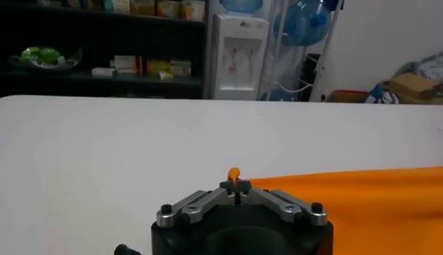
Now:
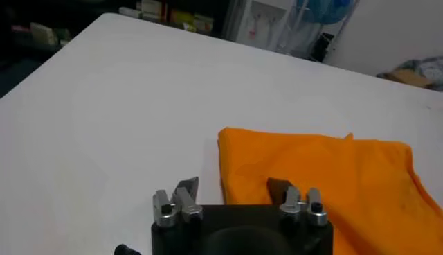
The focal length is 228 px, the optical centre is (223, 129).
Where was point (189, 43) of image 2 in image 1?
[110, 117]
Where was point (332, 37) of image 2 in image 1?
[318, 56]
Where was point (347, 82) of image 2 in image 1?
[337, 123]
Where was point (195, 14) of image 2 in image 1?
[171, 60]
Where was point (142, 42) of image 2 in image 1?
[29, 134]
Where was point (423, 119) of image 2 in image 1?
out of view
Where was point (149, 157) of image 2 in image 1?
out of view
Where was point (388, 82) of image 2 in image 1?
[393, 107]
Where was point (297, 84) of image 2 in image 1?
[263, 149]
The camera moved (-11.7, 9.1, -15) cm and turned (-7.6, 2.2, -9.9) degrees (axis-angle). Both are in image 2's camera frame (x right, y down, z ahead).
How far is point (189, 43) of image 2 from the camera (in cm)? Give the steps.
In image 1: (110, 117)
Lens distortion: small
With the camera's turn undone = (110, 117) rotated by (7.6, -2.2, 9.9) degrees = (103, 65)
Disparity in x = 103 − 189 = -86 px
Pixels from centre = 103 − 223 = -120 px
Depth = (focal length × move right − pixels from centre × move ahead) / disparity = (228 × (-11.7) − (-120) × (-15)) / (-86) = (-2667.6 − 1800) / (-86) = -4467.6 / (-86) = 51.9 cm
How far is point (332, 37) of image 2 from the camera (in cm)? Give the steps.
In image 1: (318, 56)
Lens distortion: small
With the camera's turn undone = (318, 56) rotated by (7.6, -2.2, 9.9) degrees = (326, 40)
Disparity in x = 326 − 332 = -6 px, too small to triangulate
Depth ≈ 182.9 cm
